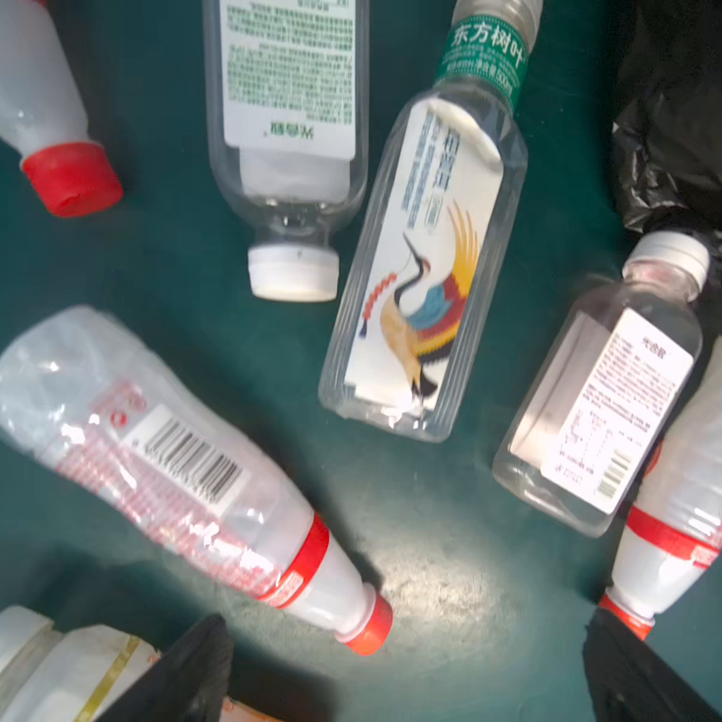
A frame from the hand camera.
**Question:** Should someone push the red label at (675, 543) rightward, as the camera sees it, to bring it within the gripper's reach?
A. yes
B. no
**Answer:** B

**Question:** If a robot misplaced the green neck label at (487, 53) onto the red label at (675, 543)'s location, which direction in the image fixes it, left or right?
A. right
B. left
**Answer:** B

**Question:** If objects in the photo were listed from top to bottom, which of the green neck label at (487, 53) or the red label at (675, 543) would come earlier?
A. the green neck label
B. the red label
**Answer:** A

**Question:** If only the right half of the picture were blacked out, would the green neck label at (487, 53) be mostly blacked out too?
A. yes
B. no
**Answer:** A

